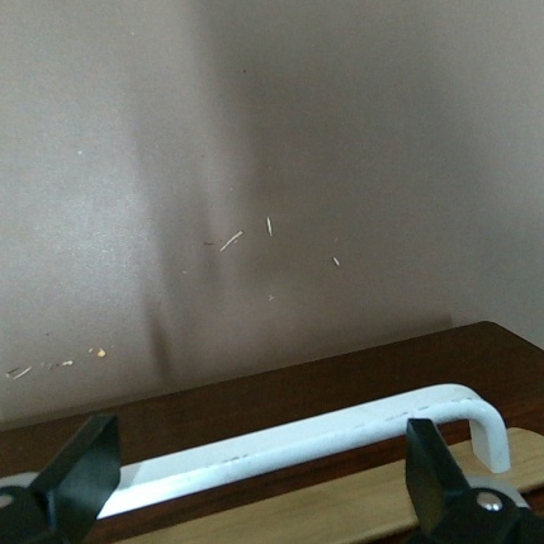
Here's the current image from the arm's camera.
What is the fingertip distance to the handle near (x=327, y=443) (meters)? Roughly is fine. 0.02 m.
